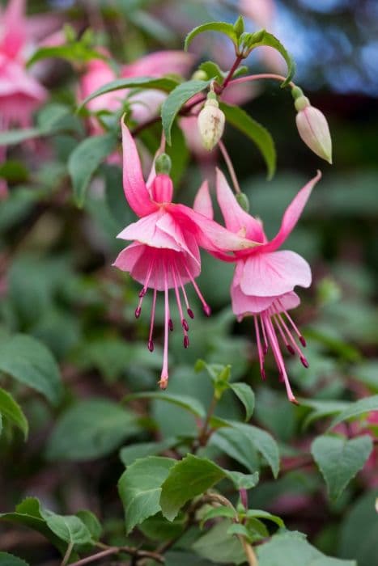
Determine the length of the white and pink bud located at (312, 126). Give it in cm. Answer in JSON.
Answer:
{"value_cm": 2.2}
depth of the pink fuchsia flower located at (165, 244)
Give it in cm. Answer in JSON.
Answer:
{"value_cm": 28.7}
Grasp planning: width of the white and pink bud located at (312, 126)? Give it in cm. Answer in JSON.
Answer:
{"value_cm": 0.8}
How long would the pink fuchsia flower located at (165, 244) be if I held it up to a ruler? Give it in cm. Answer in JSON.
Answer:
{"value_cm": 6.9}
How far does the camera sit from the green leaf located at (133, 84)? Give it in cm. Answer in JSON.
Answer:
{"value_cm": 32.2}
